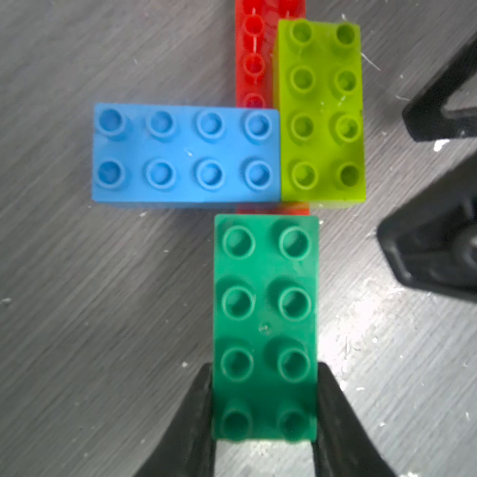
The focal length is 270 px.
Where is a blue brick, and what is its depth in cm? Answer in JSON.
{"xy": [185, 153], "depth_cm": 8.8}
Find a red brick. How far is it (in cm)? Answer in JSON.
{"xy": [253, 54], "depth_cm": 11.1}
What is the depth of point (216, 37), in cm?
13.4
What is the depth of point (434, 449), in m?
0.133
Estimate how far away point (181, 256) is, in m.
0.126
